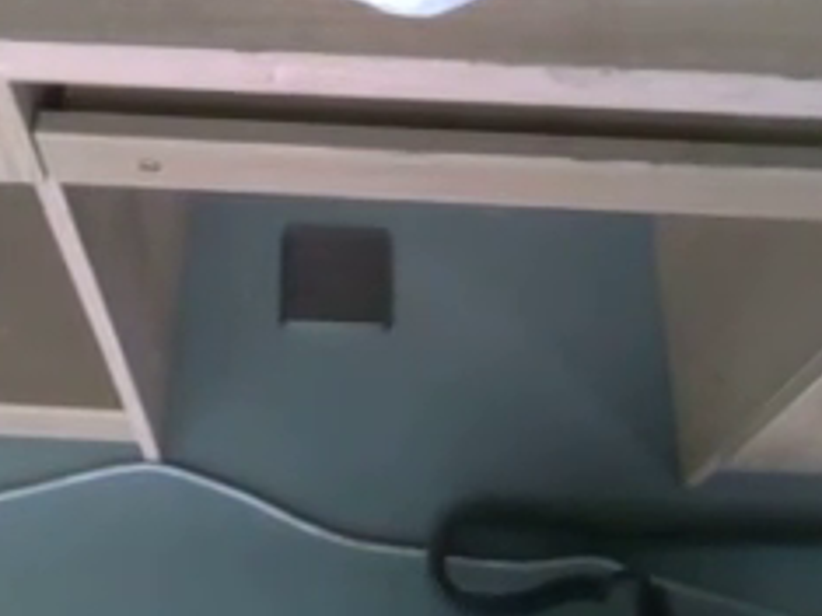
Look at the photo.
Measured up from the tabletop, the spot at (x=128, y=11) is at zero centimetres.
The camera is thirty-eight centimetres above the tabletop.
